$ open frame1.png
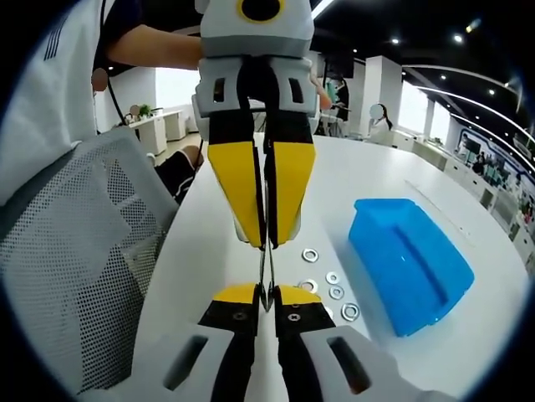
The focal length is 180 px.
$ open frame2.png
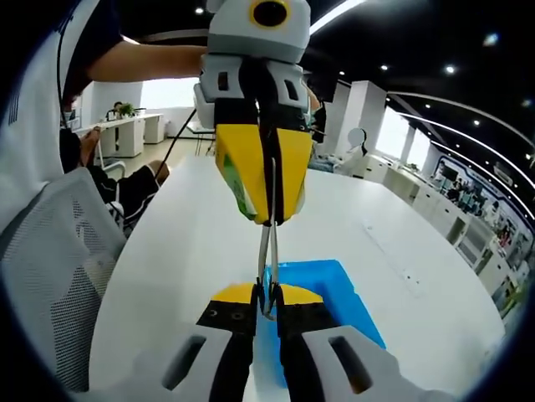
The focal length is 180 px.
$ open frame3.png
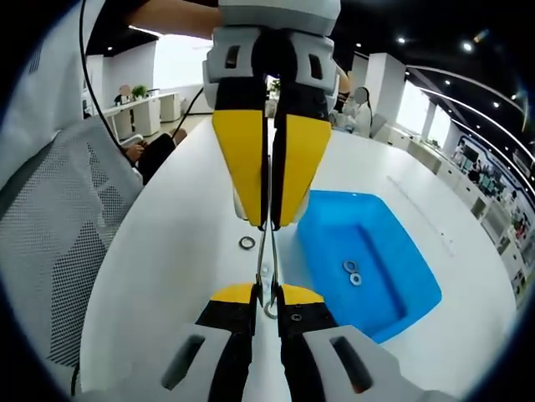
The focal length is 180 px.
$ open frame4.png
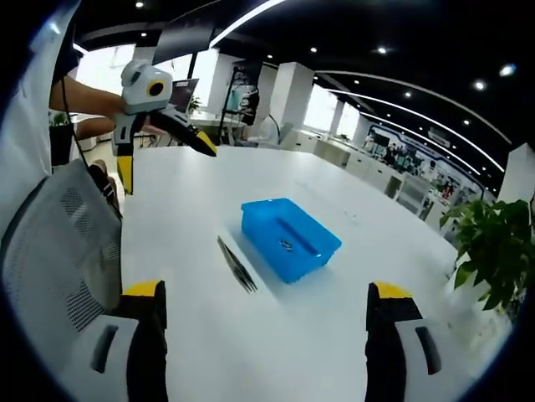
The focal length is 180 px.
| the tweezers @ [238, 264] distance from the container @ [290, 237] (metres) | 0.135 |
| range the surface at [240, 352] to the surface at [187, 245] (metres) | 0.194 |
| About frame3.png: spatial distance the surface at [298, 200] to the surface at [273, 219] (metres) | 0.013 |
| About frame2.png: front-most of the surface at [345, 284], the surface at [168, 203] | surface at [345, 284] |
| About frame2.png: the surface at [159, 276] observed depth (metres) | 0.212 |
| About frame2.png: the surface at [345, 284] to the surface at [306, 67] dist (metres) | 4.912 |
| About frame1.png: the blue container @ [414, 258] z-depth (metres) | 0.177 |
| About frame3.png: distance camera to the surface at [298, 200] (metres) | 0.068 |
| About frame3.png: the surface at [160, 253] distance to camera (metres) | 0.163 |
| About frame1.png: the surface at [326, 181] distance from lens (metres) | 0.357 |
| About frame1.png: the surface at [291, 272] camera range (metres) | 0.174 |
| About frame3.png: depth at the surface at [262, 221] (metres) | 0.068 |
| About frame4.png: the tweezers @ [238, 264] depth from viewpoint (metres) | 0.274 |
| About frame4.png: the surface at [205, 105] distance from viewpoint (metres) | 3.628 |
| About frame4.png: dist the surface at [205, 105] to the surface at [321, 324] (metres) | 4.591 |
